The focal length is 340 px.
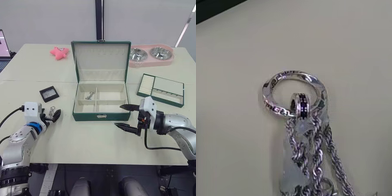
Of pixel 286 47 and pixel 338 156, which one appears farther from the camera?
pixel 286 47

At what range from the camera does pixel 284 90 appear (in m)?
0.114

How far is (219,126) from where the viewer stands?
0.104m

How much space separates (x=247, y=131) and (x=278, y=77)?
2.2 cm

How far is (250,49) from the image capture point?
124 millimetres

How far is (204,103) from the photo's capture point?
10.8cm

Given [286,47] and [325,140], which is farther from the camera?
[286,47]

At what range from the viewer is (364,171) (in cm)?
9.9

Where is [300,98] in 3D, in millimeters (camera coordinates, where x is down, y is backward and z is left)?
(0, -108, -2)

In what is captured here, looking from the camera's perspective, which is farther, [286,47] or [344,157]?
[286,47]

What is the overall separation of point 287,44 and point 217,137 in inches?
1.77

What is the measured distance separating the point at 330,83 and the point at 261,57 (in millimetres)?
26

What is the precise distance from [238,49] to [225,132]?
35 millimetres

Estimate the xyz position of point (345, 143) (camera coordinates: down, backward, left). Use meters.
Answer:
(0.013, -0.104, -0.015)

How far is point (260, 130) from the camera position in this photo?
0.104 metres

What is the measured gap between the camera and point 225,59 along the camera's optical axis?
4.71 inches

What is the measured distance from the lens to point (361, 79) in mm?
119

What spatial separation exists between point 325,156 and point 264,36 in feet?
0.172

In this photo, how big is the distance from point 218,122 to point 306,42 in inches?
1.82

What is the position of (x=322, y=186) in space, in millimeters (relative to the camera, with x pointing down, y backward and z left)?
(23, -94, -7)

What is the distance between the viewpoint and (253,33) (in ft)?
0.423
